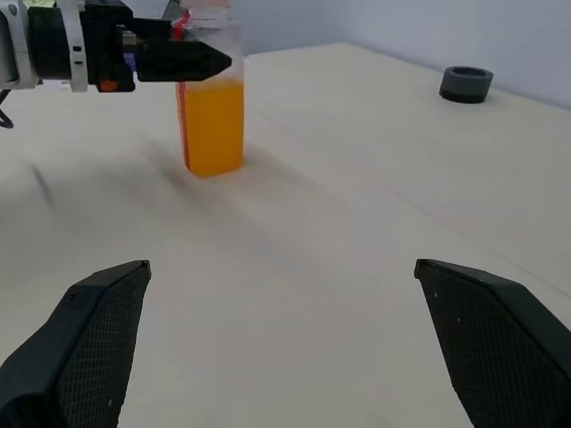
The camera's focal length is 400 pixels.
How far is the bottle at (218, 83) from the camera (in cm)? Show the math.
True span ≈ 5.9 cm
Opposite edges: (177, 85), (243, 83)
Span in the image = sqrt((243 - 177)^2 + (85 - 83)^2) = 66 px
Distance = focal length * true span / span in the image = 400 * 5.9 / 66 = 35.8 cm
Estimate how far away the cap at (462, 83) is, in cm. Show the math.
True span ≈ 6.3 cm
Opposite edges: (442, 80), (488, 89)
Span in the image = sqrt((488 - 442)^2 + (89 - 80)^2) = 47 px
Distance = focal length * true span / span in the image = 400 * 6.3 / 47 = 53.6 cm
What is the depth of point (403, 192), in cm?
37.6
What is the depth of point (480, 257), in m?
0.299
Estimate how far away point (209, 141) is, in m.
0.379
